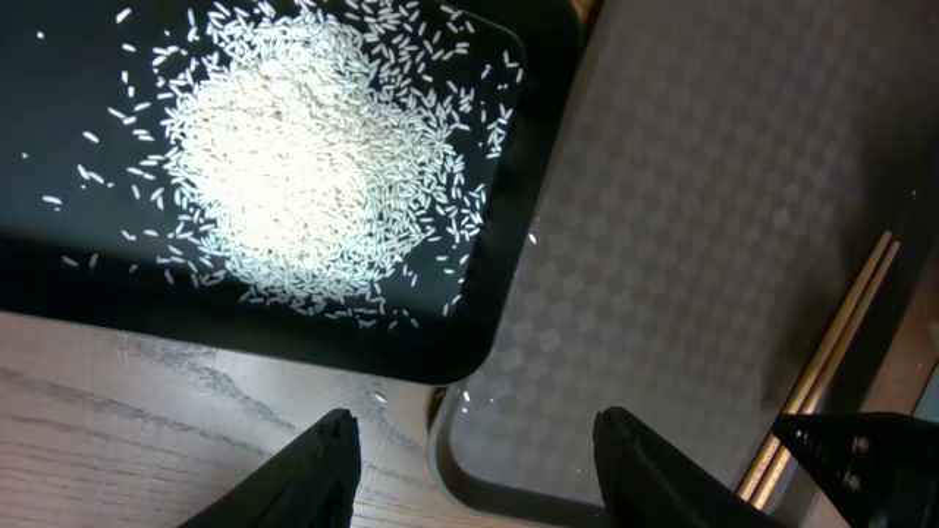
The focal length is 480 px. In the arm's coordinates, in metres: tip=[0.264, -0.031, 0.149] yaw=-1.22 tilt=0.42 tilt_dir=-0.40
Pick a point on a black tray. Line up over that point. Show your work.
Black tray: pixel (63, 68)
Going straight down, the gripper lands at: (380, 284)
Gap right in the image ≈ -0.127 m
Gap up in the image ≈ 0.095 m
Image right, in the arm's axes = (cos(yaw), sin(yaw)) = (cos(-1.22), sin(-1.22)) = (0.344, -0.939)
Image up, in the arm's axes = (-sin(yaw), cos(yaw)) = (0.939, 0.344)
Move = gap right · image right + gap up · image up = -0.127 · (0.344, -0.939) + 0.095 · (0.939, 0.344) = (0.046, 0.152) m
New position = tip + move = (0.264, -0.031) + (0.046, 0.152) = (0.310, 0.121) m
Length of the move = √(0.046² + 0.152²) = 0.159 m
Lined up before the move (within 0.02 m)? 0.159 ≥ 0.02, so no
